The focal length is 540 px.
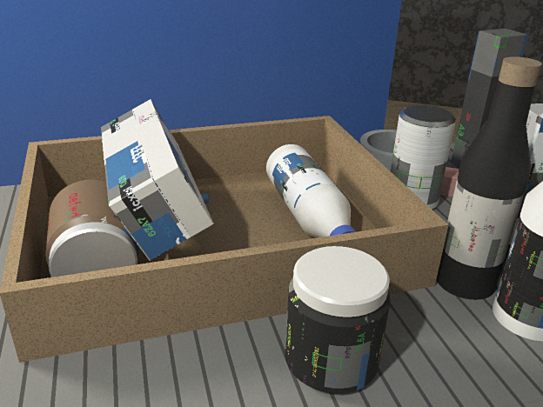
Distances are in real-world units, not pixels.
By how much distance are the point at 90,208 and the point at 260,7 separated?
65.6cm

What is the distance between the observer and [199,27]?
1.011m

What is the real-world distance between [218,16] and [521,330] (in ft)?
2.510

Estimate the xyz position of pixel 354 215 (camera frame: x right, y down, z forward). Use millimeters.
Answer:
(103, 15, 676)

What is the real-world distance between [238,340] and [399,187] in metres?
0.242

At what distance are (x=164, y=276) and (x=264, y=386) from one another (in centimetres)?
12.2

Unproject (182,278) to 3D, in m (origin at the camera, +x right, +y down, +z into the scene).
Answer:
(-0.076, 0.065, 0.463)

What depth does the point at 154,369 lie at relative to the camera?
45.4 centimetres

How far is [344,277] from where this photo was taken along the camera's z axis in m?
0.414

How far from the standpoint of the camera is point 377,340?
41.9cm

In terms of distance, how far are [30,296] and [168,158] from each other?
166 mm

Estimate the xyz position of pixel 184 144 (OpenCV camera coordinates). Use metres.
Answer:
(-0.115, -0.078, 0.717)

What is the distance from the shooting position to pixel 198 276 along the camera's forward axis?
0.467 meters

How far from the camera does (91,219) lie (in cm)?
49.5

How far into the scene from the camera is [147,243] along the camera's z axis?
49.8cm

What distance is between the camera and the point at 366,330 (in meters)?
0.403

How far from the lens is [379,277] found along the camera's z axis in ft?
1.364

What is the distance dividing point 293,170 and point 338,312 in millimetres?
286
